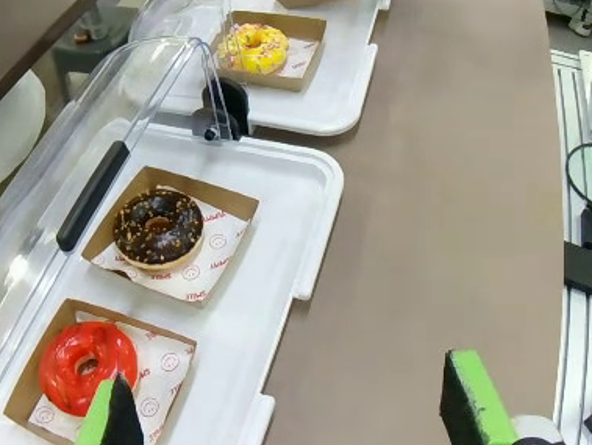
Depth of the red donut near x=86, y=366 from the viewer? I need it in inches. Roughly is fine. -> 18 in
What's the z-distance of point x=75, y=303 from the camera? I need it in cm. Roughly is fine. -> 50 cm
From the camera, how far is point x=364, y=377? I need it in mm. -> 496 mm
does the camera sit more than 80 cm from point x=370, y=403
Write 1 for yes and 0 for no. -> 0
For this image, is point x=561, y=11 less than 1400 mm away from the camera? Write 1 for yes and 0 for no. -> 0
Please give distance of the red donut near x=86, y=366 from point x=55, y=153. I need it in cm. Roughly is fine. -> 19 cm
